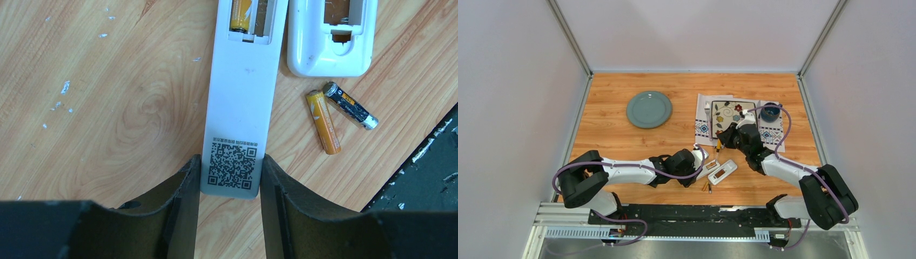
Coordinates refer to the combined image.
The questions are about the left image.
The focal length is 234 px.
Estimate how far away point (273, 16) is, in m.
0.12
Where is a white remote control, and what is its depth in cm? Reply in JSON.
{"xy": [243, 97], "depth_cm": 12.3}
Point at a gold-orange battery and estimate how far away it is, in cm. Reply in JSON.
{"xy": [323, 122], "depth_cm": 14.9}
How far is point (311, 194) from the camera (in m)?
0.09
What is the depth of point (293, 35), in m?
0.13
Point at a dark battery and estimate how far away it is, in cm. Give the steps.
Location: (350, 104)
Edges: (325, 84), (375, 127)
Size in pixels = √((375 - 325)² + (127 - 84)²) = 66 px
True size ≈ 4.4 cm
Depth = focal length · true size / size in pixels = 234 · 4.4 / 66 = 15.6 cm
